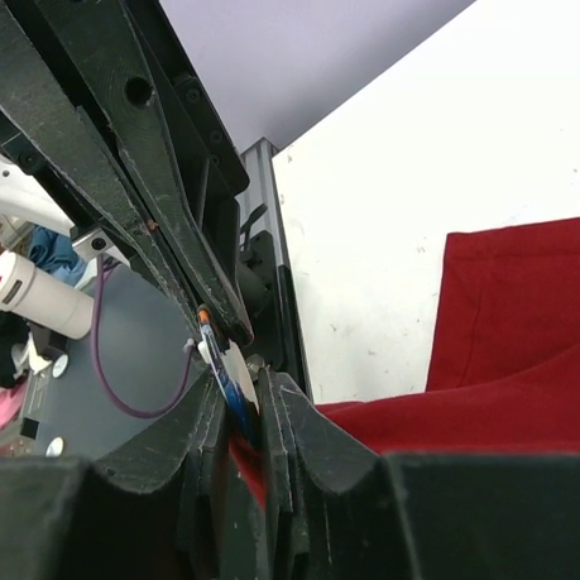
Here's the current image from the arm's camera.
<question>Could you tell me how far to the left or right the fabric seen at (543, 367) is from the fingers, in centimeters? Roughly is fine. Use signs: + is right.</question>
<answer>+20</answer>
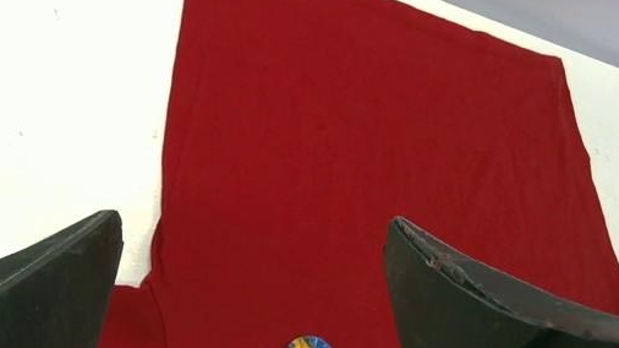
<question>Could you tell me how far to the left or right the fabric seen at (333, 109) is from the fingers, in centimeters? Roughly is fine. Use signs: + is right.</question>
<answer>+6</answer>
